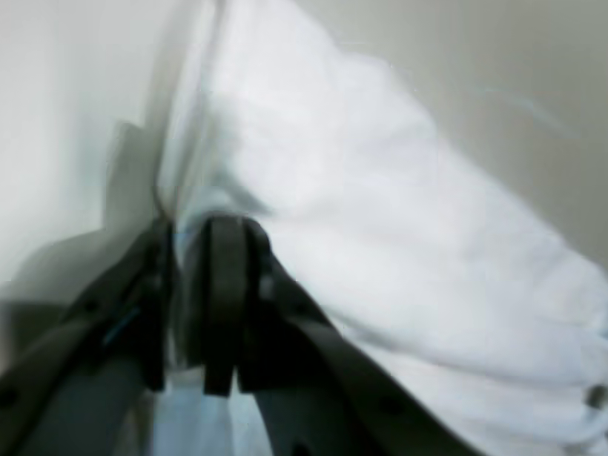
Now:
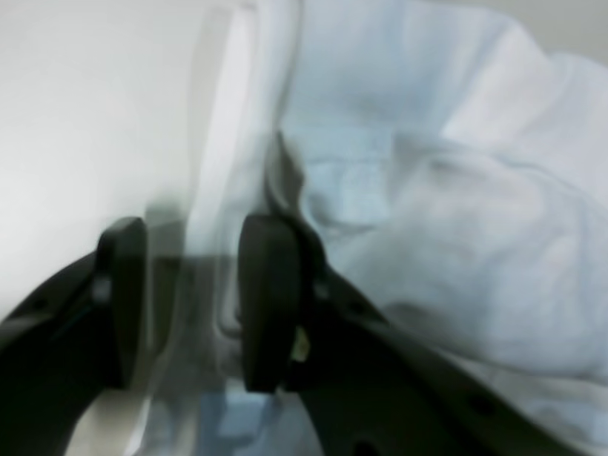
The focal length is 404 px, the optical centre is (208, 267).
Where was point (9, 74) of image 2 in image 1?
out of view
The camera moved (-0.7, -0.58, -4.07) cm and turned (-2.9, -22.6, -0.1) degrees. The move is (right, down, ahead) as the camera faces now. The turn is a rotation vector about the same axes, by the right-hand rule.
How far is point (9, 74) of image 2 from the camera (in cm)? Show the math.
Match in image 1: out of view, so can't triangulate
Estimated depth ≈ 13.2 cm
